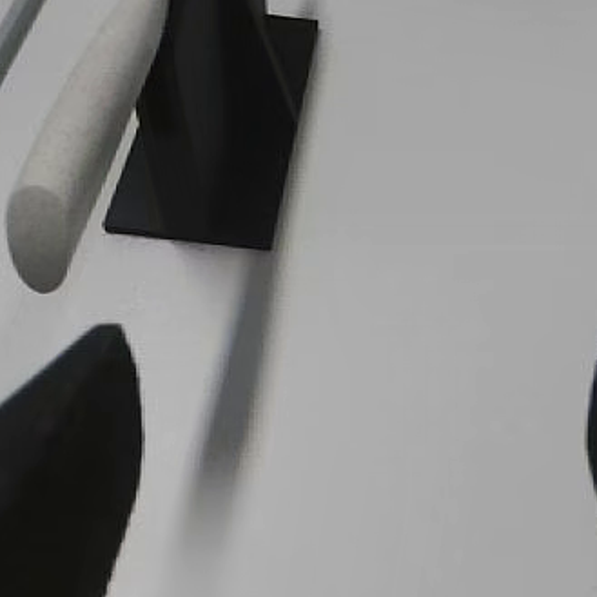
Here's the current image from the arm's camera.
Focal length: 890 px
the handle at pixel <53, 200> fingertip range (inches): 6.2
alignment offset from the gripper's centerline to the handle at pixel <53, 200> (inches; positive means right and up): (-3.4, -1.1)
